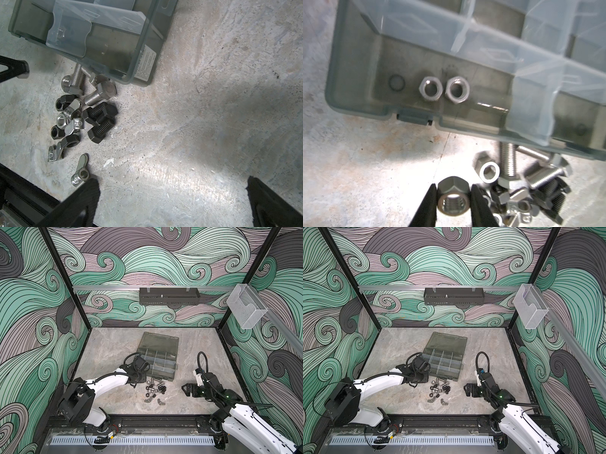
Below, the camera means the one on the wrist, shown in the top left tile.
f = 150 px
forward fingertip travel left to the screws at (100, 95): 5.0 in
the nuts at (62, 103) side relative to gripper (left/right): left
the nuts at (62, 103) approach depth from the gripper tips: 6.2 in
